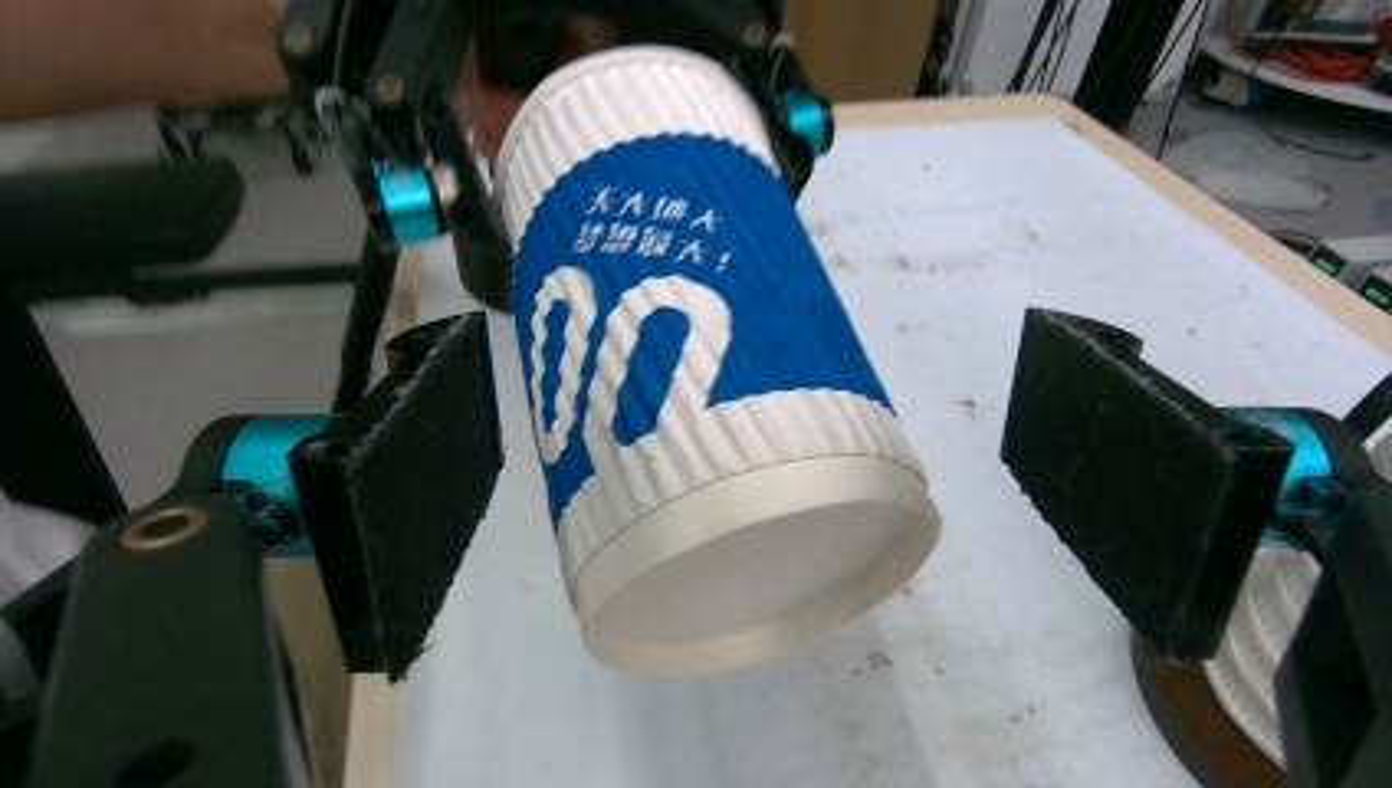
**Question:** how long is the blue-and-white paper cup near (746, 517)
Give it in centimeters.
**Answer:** 11.1 cm

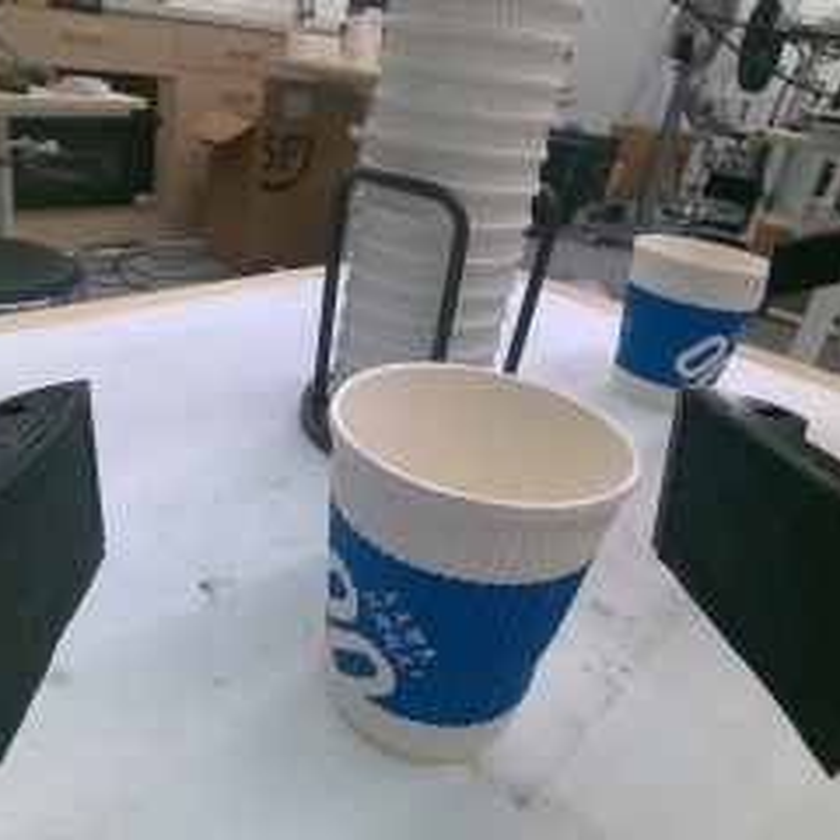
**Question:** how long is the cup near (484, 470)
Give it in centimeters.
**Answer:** 10.8 cm

